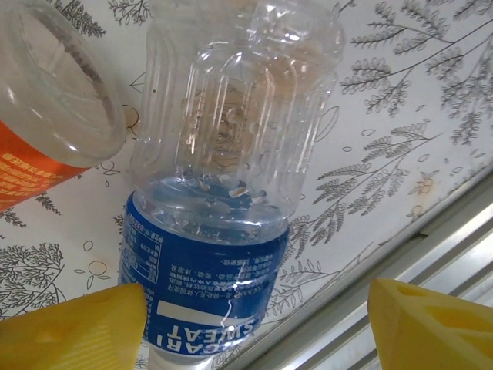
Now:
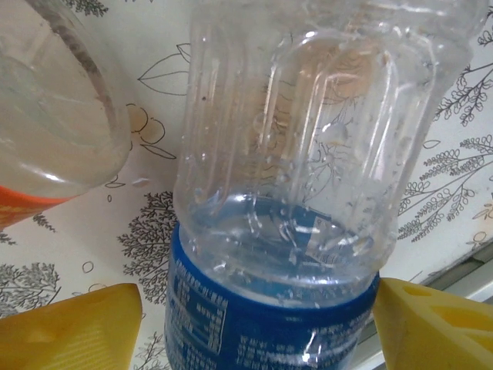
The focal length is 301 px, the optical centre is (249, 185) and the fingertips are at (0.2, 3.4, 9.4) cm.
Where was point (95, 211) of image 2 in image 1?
[95, 195]
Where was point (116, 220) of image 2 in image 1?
[112, 203]
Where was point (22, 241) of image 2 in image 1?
[32, 224]
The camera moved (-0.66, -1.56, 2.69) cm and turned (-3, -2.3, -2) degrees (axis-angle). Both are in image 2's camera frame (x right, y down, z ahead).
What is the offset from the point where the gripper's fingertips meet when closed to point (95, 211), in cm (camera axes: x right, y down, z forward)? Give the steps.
Same point in image 1: (95, 195)
Lens distortion: small
With the camera's turn undone = (95, 195) rotated by (3, 2.3, 2) degrees = (110, 174)
Shift in y = 174 − 211 = -37 px
Pixels from centre = 174 − 185 = -11 px
Depth = (focal length × move down − pixels from centre × move ahead) ÷ shift = (301 × (-1.56) − (-11) × 2.69) ÷ (-37) = (-469.56 − (-29.59)) ÷ (-37) = -439.97 ÷ (-37) = 11.9 cm
Right of the camera = (x − centre x) × depth ÷ focal length = (95 − 249) × 11.9 ÷ 301 = -6.1 cm
Down from the camera = (y − centre y) × depth ÷ focal length = (211 − 185) × 11.9 ÷ 301 = 1.0 cm
Offset = (right, down, depth) − fingertips = (-6.1, 1.0, 11.9) − (0.2, 3.4, 9.4) = (-6.3, -2.4, 2.5) cm
Between the fingers? no
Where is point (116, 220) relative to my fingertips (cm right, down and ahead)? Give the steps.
Same point in image 1: (112, 203)
Lens distortion: small
With the camera's turn undone = (112, 203) rotated by (3, 2.3, 2) degrees = (126, 183)
Shift in y = 183 − 220 = -37 px
Pixels from centre = 183 − 185 = -2 px
Depth = (focal length × move down − pixels from centre × move ahead) ÷ shift = (301 × (-1.56) − (-2) × 2.69) ÷ (-37) = (-469.56 − (-5.38)) ÷ (-37) = -464.18 ÷ (-37) = 12.5 cm
Right of the camera = (x − centre x) × depth ÷ focal length = (116 − 249) × 12.5 ÷ 301 = -5.5 cm
Down from the camera = (y − centre y) × depth ÷ focal length = (220 − 185) × 12.5 ÷ 301 = 1.5 cm
Offset = (right, down, depth) − fingertips = (-5.5, 1.5, 12.5) − (0.2, 3.4, 9.4) = (-5.7, -1.9, 3.1) cm
Between the fingers? no
